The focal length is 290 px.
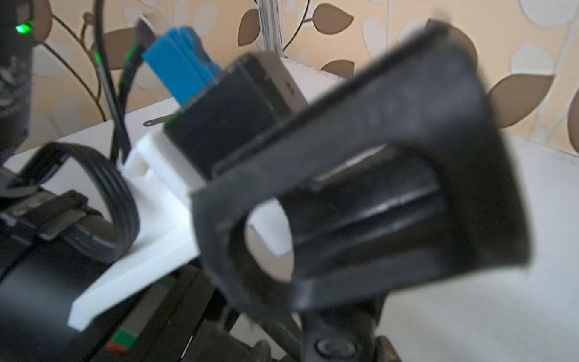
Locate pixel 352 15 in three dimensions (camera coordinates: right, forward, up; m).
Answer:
(0.123, 0.546, 0.291)

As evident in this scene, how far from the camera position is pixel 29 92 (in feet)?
0.409

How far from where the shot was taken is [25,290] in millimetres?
103

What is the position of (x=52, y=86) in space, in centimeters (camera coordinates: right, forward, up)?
(-38.7, 52.0, 14.4)

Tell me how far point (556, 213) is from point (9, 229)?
0.436 metres

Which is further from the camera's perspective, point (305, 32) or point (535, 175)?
point (305, 32)

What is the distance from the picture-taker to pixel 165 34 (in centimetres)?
8.0

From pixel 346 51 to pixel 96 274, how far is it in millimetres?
586

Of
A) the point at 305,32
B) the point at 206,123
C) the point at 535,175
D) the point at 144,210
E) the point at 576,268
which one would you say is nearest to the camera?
the point at 206,123

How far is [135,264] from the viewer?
0.298 ft

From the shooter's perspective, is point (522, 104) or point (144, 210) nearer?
point (144, 210)

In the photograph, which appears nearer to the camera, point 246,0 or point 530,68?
point 530,68

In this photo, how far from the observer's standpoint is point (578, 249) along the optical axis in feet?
0.836

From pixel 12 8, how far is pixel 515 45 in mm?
505

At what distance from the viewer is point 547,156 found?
0.363 metres

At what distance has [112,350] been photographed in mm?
93

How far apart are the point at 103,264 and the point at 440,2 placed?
1.697 ft

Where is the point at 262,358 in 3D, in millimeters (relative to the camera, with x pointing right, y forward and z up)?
(-8, 86, -50)

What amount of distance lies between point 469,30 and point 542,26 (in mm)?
89

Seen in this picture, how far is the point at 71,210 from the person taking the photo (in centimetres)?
12.3

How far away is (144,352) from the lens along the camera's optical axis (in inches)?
3.79

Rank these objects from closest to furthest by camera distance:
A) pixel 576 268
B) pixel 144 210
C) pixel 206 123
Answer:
1. pixel 206 123
2. pixel 144 210
3. pixel 576 268

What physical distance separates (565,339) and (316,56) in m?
0.609
